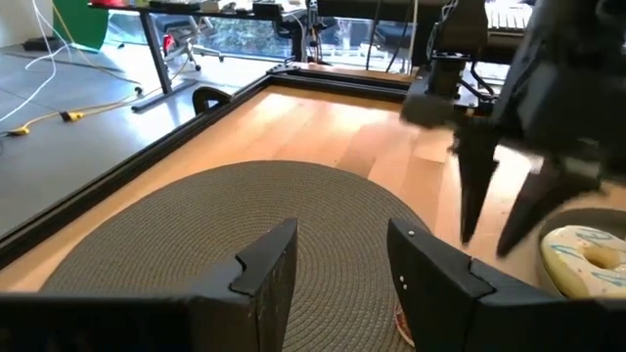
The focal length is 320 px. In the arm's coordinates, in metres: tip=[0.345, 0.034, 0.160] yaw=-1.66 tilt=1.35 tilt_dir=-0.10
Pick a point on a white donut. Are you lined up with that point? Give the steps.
White donut: at (587, 256)
Where the gripper would land, going straight down: below the picture
Offset right in the picture ~ 0.235 m
Offset up in the picture ~ 0.115 m
Picture right, in the arm's axes = (cos(yaw), sin(yaw)) = (cos(-1.66), sin(-1.66)) = (-0.089, -0.996)
Picture up, in the arm's axes = (-sin(yaw), cos(yaw)) = (0.996, -0.089)
Move = offset right * picture right + offset up * picture up = 0.235 * (-0.089, -0.996) + 0.115 * (0.996, -0.089) = (0.094, -0.244) m
Target = tip + move = (0.345, 0.034) + (0.094, -0.244) = (0.439, -0.210) m
Length of the move = sqrt(0.094**2 + (-0.244)**2) = 0.261 m
Lined up (within 0.02 m)? 0.261 >= 0.02, so no
